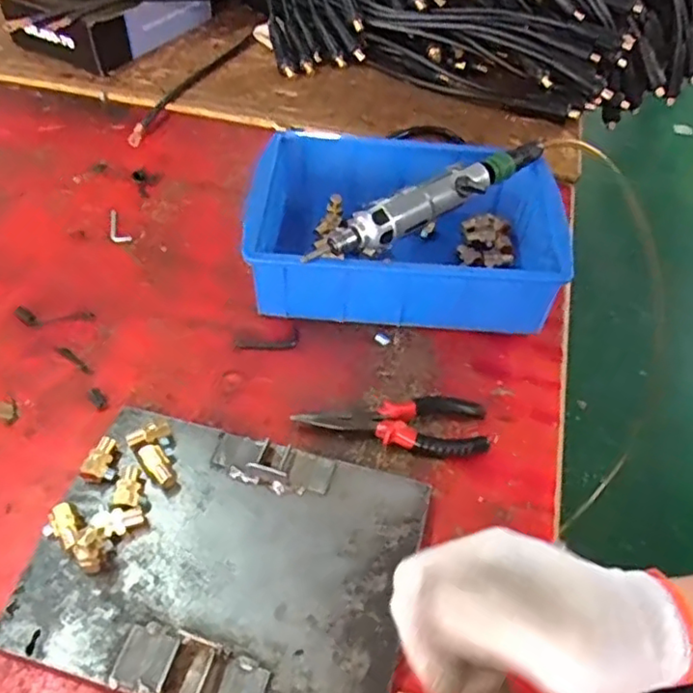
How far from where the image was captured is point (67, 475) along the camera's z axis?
49.4 centimetres

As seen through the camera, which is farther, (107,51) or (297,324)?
(107,51)

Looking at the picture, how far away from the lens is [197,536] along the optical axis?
0.452 meters

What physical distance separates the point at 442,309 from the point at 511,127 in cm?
37.8

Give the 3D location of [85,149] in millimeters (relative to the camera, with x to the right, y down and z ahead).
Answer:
(-319, -241, 776)

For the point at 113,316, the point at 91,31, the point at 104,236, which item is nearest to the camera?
the point at 113,316

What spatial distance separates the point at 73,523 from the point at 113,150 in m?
0.503

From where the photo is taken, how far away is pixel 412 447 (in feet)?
1.692

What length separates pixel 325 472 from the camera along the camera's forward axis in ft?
1.593

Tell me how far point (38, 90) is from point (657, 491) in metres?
1.301

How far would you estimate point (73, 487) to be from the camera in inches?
18.47

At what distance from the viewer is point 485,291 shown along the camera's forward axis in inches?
22.31

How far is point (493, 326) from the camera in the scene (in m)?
0.598

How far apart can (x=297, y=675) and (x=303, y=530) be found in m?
0.096

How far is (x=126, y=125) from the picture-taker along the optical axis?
0.810 m

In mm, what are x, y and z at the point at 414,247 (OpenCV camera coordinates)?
(72, -105, 673)

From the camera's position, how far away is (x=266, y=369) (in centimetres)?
56.6

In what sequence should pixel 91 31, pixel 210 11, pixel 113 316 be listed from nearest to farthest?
pixel 113 316
pixel 91 31
pixel 210 11

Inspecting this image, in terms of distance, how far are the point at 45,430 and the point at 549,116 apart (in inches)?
28.48

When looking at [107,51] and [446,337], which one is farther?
[107,51]

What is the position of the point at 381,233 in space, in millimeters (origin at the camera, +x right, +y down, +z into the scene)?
(31, -100, 557)

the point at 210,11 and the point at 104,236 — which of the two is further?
the point at 210,11

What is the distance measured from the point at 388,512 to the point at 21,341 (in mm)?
369
